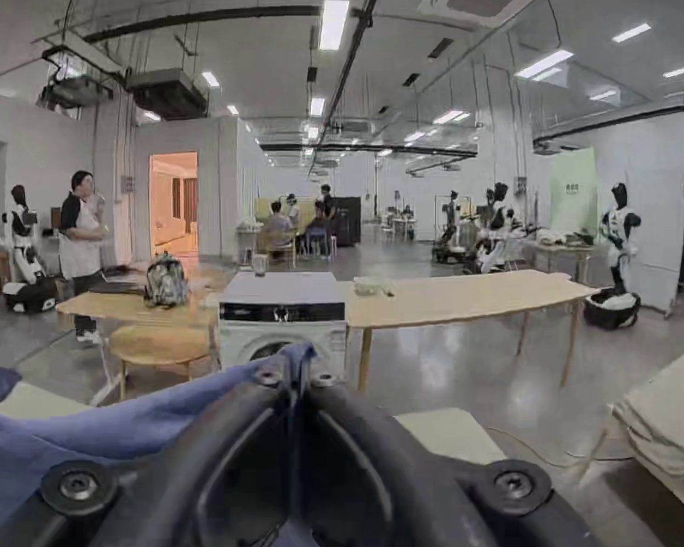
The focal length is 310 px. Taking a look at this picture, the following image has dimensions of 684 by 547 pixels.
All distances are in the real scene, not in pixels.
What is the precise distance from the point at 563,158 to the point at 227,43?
7435 millimetres

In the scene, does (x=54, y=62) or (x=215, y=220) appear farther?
(x=215, y=220)

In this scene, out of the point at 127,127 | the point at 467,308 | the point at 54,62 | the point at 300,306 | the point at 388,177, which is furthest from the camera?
the point at 388,177

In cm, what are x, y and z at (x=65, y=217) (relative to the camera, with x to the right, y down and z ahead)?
(-224.9, -37.8, 180.7)

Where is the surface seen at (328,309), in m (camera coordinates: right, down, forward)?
(-0.057, 0.163, 1.413)

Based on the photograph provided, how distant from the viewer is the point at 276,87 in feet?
25.002

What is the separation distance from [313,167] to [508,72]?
5463 millimetres

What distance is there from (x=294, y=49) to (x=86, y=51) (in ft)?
17.018

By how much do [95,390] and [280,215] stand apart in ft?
15.085

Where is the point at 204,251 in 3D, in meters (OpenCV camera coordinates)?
(-2.849, -0.397, 5.981)

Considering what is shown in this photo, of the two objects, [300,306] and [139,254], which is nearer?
[300,306]

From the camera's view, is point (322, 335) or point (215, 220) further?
point (215, 220)

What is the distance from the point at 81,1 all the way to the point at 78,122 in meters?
2.510

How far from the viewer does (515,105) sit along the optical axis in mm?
5410

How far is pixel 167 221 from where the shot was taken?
5885 millimetres

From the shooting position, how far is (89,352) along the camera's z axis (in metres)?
2.097

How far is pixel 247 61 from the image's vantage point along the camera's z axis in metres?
6.484

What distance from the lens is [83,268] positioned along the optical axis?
80.00 inches

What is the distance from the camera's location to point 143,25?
8.181ft

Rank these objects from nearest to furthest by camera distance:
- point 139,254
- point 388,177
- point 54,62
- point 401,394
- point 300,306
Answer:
point 300,306, point 401,394, point 54,62, point 139,254, point 388,177

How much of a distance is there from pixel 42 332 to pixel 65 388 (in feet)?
4.147

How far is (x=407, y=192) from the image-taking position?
315.92 inches

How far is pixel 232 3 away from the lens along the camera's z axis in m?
3.858
